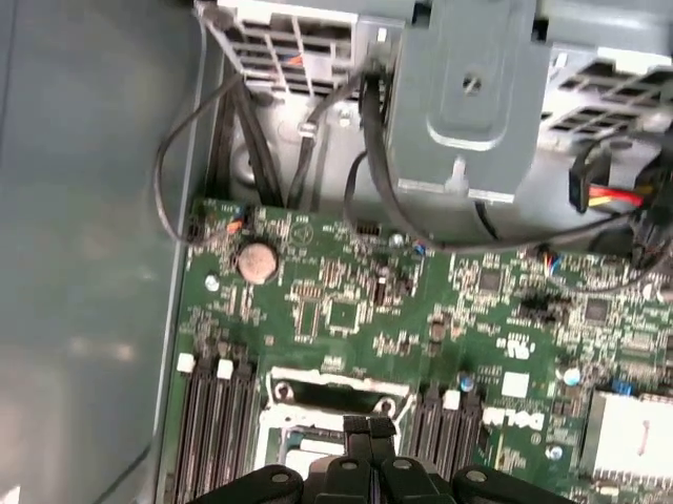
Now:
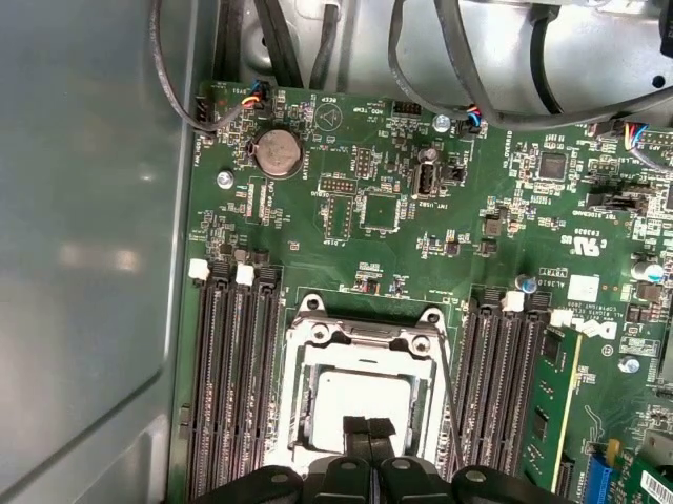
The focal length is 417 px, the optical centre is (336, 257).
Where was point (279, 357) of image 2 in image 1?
[252, 436]
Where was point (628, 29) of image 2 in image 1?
[557, 164]
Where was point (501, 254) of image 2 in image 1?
[444, 354]
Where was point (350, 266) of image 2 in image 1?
[316, 360]
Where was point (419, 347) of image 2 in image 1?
hidden
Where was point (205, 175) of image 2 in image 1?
[195, 279]
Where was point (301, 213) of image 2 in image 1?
[276, 313]
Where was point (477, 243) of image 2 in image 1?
[425, 344]
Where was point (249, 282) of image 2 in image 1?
[228, 376]
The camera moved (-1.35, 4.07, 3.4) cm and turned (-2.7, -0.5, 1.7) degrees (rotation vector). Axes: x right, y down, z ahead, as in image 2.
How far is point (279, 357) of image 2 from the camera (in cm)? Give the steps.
In image 1: (252, 436)
Lens distortion: small
Without the rotation = (252, 436) rotated by (2.7, 0.5, -1.7) degrees = (262, 415)
Parallax in y = 415 − 357 = 58 px
Pixels from centre = 415 − 257 = 158 px
Depth = (focal length × move down − pixels from centre × move ahead) ÷ parallax = (417 × 4.07 − 158 × 3.4) ÷ 58 = (1697.19 − 537.2) ÷ 58 = 1159.99 ÷ 58 = 20.0 cm
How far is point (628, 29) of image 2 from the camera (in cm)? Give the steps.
In image 1: (557, 164)
Lens distortion: small
Without the rotation = (557, 164) rotated by (2.7, 0.5, -1.7) degrees = (561, 136)
Parallax in y = 136 − 29 = 107 px
Pixels from centre = 136 − 257 = -121 px
Depth = (focal length × move down − pixels from centre × move ahead) ÷ parallax = (417 × 4.07 − (-121) × 3.4) ÷ 107 = (1697.19 − (-411.4)) ÷ 107 = 2108.59 ÷ 107 = 19.7 cm
